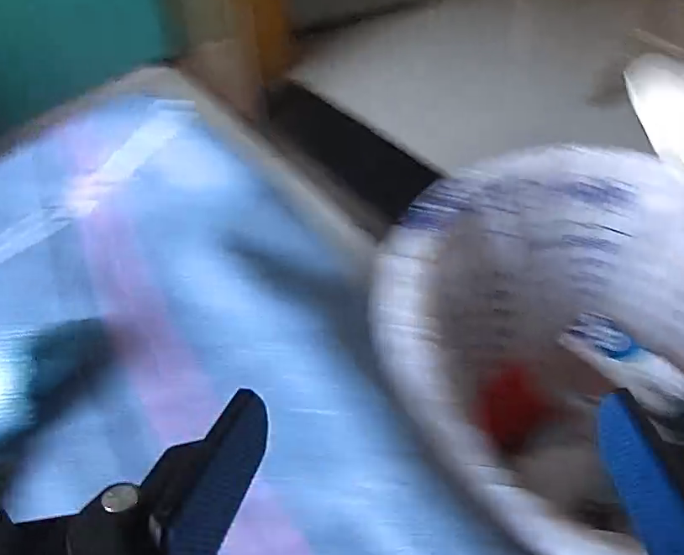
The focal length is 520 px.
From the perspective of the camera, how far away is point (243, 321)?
0.719 feet

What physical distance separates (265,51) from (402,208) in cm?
68.9

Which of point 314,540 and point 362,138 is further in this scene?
point 362,138

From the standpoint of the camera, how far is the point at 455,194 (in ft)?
0.954

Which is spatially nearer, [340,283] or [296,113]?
[340,283]

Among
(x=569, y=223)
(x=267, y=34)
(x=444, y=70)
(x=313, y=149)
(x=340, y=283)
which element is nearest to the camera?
(x=340, y=283)

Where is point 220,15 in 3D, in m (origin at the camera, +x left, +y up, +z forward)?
(0.332, 0.655, 1.173)

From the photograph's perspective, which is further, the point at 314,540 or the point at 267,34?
the point at 267,34

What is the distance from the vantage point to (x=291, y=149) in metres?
1.208

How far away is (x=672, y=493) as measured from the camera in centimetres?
6.8

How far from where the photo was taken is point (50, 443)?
0.187 metres

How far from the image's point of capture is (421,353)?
21.3 centimetres

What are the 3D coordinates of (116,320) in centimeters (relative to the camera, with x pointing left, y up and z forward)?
(10.9, -2.1, 23.0)

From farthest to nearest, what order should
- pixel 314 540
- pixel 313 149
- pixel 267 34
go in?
1. pixel 267 34
2. pixel 313 149
3. pixel 314 540

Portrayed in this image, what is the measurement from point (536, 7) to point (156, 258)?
2.179m

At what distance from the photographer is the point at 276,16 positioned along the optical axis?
4.293 ft

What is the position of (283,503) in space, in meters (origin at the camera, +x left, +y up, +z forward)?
(0.022, -0.077, 0.166)

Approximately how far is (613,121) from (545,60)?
1.338 feet

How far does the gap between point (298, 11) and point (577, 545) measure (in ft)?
5.876

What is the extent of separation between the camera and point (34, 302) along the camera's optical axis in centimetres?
24.4

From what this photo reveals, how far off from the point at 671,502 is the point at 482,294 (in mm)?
271

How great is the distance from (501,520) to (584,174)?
24.9 cm

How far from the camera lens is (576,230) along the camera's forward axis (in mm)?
342
